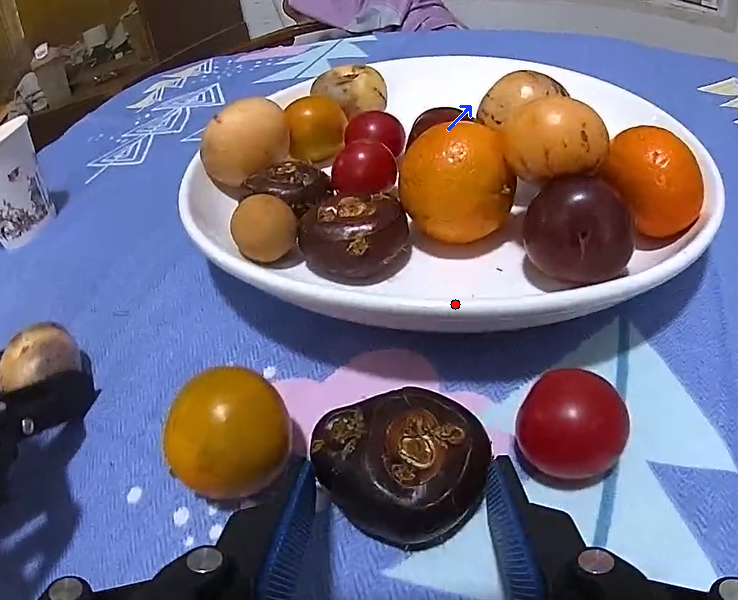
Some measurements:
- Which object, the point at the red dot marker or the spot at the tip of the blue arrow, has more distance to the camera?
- the spot at the tip of the blue arrow
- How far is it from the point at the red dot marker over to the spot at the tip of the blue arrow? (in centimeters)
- 21.8 centimetres
